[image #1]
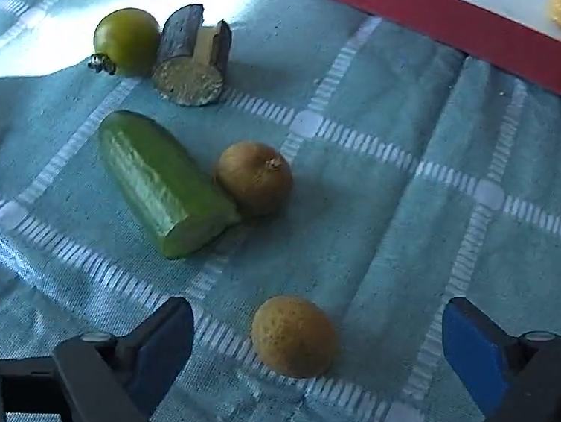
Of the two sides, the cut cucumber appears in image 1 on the left.
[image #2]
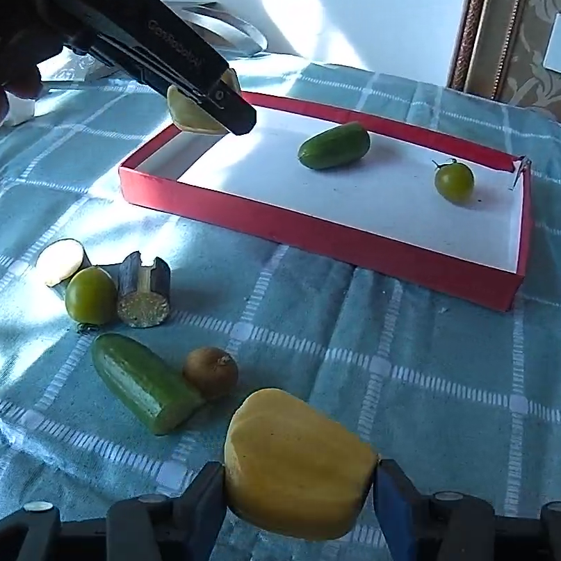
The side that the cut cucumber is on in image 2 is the left.
